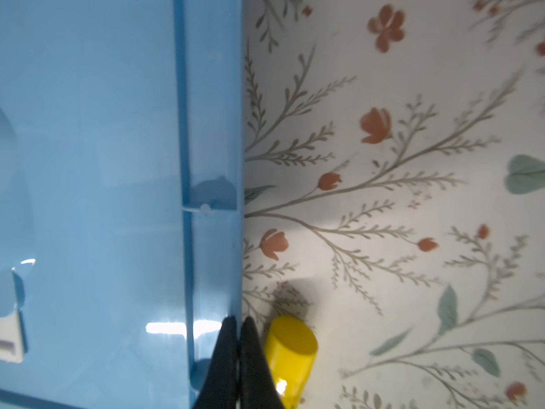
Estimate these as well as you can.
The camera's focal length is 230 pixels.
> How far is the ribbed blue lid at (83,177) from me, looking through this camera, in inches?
3.5
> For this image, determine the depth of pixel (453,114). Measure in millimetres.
122
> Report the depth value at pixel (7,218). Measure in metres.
0.093
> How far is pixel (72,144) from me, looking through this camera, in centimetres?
8.6
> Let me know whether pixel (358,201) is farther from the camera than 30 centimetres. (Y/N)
N.
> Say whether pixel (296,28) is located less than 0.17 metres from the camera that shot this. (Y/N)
Y.
